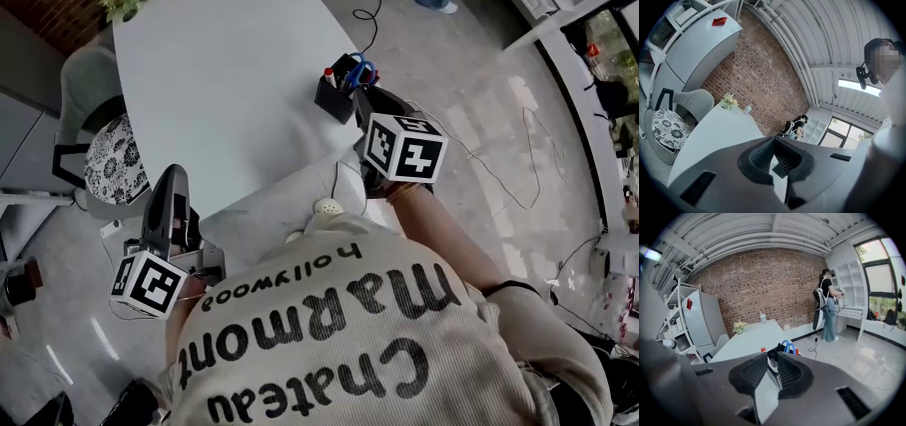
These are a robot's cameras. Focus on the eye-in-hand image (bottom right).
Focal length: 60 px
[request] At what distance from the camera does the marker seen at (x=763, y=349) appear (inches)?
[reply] About 7.0 inches from the camera.
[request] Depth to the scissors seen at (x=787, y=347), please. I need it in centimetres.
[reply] Around 17.7 centimetres.
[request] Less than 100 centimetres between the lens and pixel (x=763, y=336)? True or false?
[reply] true
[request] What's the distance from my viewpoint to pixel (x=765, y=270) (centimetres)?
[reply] I'd say 120.3 centimetres.
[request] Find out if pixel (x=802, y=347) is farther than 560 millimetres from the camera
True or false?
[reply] true
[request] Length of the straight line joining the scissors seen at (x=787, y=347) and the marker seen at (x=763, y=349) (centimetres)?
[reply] Close to 7.3 centimetres.
